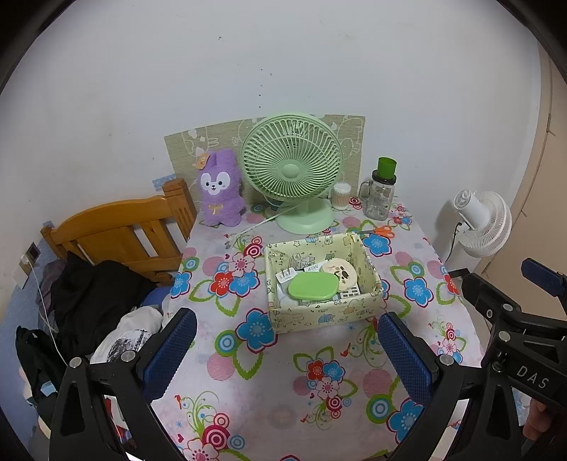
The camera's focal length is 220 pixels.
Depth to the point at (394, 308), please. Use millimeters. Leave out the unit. 412
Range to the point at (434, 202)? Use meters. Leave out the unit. 0.758
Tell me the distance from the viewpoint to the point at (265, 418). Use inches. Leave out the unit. 11.1
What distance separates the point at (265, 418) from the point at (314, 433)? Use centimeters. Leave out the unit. 8.6
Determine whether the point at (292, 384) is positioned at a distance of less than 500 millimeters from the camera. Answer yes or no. Yes.
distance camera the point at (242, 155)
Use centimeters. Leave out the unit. 42.6
